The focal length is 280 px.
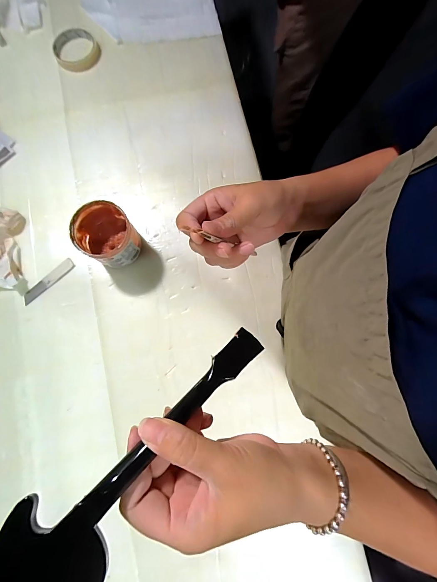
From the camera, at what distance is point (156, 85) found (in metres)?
0.55

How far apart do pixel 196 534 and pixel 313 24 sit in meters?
0.80

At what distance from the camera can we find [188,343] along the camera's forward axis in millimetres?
473

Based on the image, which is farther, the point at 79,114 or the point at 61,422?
the point at 79,114

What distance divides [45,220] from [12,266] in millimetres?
98

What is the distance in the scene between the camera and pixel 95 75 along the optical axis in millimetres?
554

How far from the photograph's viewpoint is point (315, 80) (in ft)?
2.09

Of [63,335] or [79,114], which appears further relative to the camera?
[79,114]

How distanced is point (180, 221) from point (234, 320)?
262mm

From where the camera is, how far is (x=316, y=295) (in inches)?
9.33

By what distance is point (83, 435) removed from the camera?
1.451 ft

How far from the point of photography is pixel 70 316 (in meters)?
0.47

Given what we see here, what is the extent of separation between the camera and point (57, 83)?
56.0cm

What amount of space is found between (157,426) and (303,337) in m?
0.15

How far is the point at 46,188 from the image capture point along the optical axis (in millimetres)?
521

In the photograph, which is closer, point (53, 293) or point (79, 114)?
point (53, 293)

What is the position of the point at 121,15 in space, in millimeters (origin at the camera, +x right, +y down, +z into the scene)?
(-195, -555, 572)

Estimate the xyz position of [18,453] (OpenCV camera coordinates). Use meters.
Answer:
(-0.311, 0.253, 0.444)

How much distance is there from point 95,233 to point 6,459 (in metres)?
0.38

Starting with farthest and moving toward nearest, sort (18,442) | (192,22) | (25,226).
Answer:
(192,22) → (25,226) → (18,442)

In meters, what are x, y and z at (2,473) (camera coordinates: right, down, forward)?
(-0.333, 0.282, 0.439)

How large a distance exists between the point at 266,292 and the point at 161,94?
43.6 cm

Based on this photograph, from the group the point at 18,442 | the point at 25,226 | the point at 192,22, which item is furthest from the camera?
the point at 192,22
